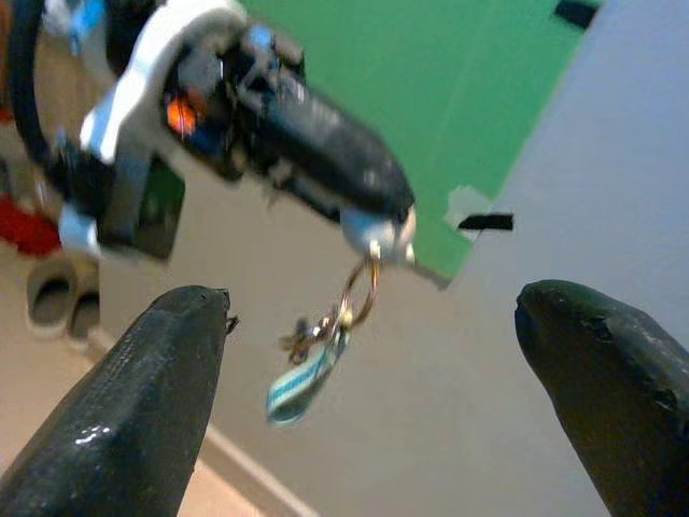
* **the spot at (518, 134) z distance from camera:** 412 mm
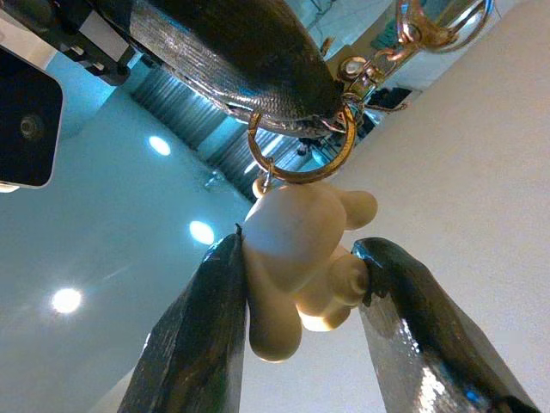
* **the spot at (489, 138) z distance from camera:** 510 mm
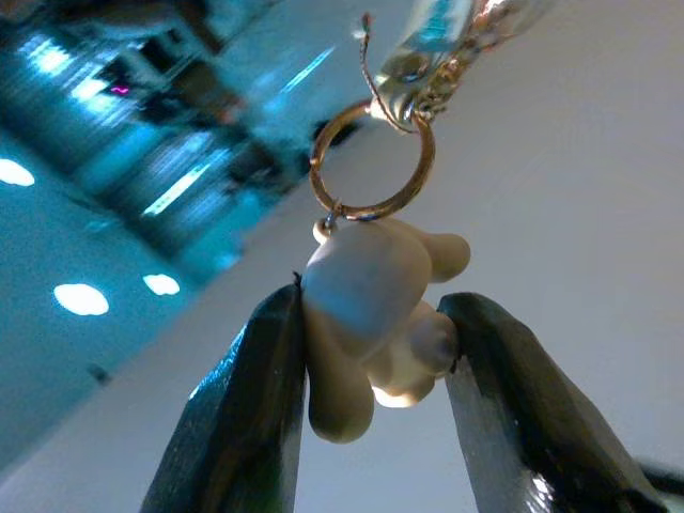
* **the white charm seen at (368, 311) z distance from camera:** 87 mm
